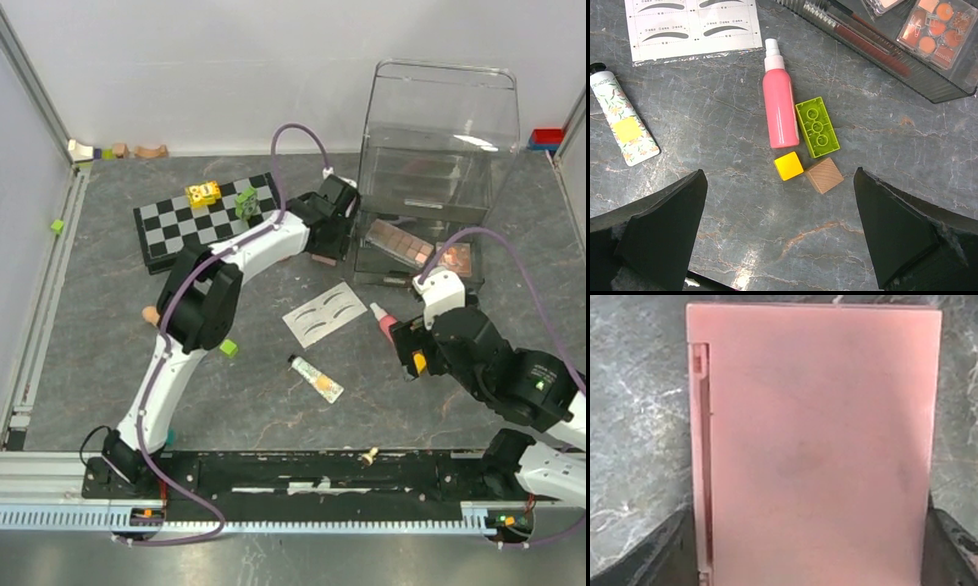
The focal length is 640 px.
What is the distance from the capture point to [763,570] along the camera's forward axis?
14.2cm

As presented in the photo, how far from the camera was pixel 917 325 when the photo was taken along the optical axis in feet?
0.411

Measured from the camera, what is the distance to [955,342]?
0.453 feet

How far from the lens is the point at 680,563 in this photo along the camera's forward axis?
4.68 inches

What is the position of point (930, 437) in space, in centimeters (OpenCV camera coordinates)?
(3.1, -0.1, 13.2)

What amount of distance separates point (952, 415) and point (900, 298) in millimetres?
29

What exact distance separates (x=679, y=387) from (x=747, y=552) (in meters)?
0.040

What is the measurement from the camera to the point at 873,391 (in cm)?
12.9

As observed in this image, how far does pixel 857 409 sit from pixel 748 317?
0.094 ft

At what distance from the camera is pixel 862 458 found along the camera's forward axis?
133 mm

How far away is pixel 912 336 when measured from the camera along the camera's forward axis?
12.6cm

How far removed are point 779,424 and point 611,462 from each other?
44 millimetres

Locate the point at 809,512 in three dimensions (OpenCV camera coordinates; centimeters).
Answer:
(0.6, 1.6, 13.8)

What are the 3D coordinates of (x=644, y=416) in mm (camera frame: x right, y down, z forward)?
(-32, -5, 147)

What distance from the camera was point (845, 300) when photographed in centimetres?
13.7

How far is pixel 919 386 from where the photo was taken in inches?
5.06

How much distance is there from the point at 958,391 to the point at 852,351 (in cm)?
3.0

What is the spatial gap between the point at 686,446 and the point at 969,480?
0.066 m
